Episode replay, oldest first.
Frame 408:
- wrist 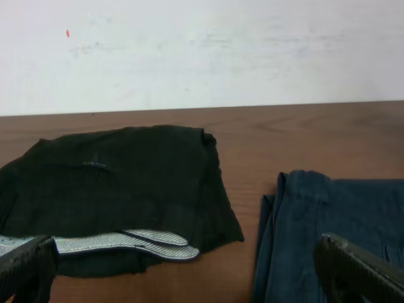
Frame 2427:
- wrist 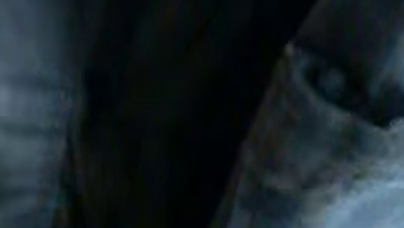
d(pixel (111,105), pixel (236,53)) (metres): 0.03
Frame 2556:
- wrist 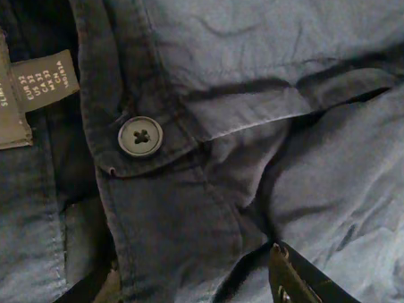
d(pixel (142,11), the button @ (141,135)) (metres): 0.05
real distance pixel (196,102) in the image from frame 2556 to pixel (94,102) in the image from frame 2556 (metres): 0.04
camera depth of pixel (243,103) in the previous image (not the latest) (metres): 0.11
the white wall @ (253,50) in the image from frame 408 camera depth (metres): 0.56
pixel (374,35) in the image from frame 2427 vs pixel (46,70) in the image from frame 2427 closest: pixel (46,70) in the image from frame 2427
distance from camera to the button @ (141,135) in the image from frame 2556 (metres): 0.11
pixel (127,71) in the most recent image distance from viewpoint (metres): 0.11
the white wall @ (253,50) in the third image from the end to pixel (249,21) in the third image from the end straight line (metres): 0.06
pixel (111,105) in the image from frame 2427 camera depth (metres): 0.10
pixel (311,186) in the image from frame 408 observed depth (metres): 0.30
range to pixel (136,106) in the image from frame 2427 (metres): 0.11
